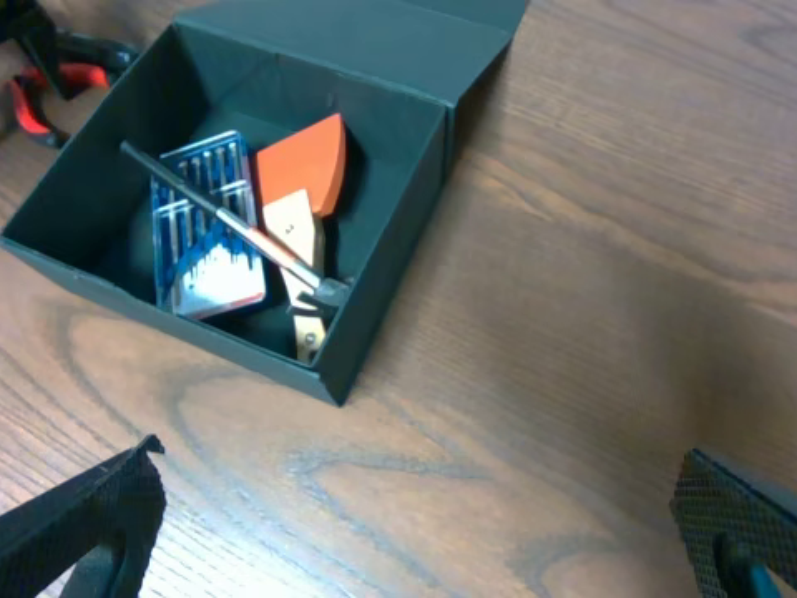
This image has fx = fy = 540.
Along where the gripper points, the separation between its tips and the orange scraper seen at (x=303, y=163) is 11.6 in.
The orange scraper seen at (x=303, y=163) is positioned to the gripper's left.
